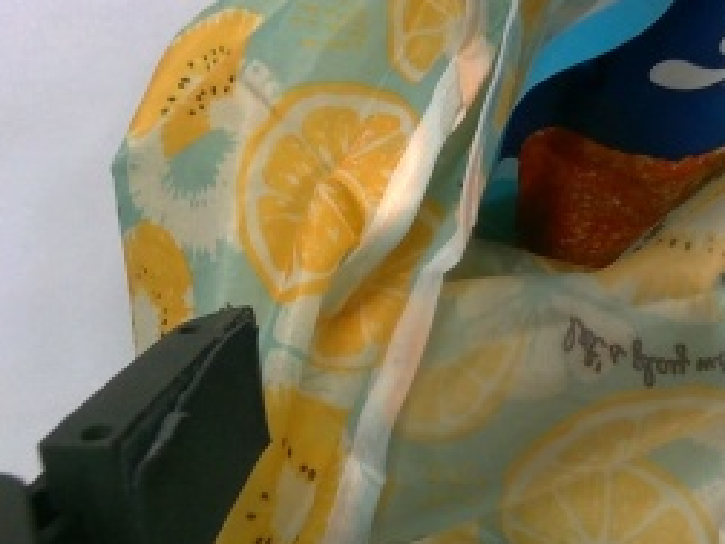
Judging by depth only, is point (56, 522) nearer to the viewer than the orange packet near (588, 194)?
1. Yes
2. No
1
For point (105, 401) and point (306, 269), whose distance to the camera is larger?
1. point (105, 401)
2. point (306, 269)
2
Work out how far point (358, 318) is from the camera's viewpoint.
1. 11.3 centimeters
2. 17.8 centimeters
1
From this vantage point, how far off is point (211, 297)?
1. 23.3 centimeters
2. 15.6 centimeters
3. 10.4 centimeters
3
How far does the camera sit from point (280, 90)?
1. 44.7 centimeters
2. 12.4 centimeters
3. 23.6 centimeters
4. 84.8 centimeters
2
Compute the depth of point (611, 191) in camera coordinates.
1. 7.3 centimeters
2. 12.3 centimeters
2
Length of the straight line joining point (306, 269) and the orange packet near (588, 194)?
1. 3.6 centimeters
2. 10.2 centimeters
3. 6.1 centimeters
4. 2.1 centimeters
3
